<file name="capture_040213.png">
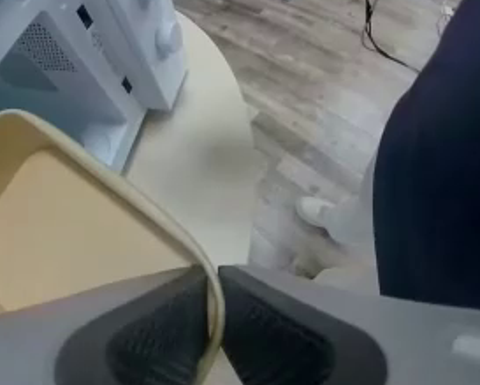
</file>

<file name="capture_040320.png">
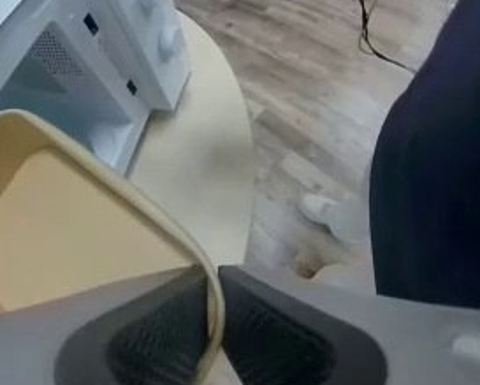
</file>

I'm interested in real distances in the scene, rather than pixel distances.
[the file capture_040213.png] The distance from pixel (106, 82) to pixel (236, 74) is 113 cm.
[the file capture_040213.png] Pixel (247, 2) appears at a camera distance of 143 cm.
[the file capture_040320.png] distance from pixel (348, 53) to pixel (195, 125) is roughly 129 cm
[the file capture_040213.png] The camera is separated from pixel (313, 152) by 114 cm.
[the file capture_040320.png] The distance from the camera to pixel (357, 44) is 129 cm.
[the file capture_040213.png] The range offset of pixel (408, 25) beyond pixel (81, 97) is 109 cm.
